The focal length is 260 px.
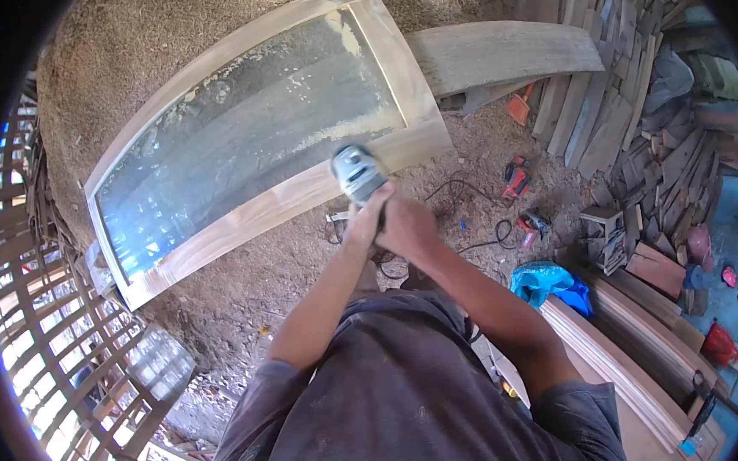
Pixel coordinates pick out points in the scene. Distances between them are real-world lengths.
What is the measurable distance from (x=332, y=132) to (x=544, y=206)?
1.48m

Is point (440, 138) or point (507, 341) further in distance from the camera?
point (440, 138)

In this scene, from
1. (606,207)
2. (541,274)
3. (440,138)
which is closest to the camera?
(440,138)

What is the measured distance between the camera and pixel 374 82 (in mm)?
490

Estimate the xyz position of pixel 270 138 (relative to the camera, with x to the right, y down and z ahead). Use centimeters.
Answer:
(-21.7, -20.3, 51.5)

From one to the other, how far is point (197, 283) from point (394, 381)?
1448 mm

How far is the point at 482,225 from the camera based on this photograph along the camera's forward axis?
4.576 ft

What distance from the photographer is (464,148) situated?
127.6 cm

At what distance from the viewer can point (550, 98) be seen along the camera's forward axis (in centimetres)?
110.6

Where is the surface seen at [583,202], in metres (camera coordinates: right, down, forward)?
(1.532, -0.232, 1.397)

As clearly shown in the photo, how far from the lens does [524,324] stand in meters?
0.29

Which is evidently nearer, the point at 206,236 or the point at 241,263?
the point at 206,236

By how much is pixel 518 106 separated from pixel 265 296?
1798 mm

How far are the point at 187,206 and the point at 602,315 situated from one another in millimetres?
2006

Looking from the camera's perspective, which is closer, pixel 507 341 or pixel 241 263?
pixel 507 341

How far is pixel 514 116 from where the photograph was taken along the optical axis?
46.41 inches

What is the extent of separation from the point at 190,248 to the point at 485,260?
1447 mm

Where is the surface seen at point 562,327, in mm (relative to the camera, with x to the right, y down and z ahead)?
(1226, 606, 1227)

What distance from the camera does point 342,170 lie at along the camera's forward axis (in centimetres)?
43.2

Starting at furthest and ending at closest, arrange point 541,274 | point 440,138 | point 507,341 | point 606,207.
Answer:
point 606,207 → point 541,274 → point 440,138 → point 507,341

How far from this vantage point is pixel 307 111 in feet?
1.65

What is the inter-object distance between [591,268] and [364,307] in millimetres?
1859

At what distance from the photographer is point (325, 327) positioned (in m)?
0.39
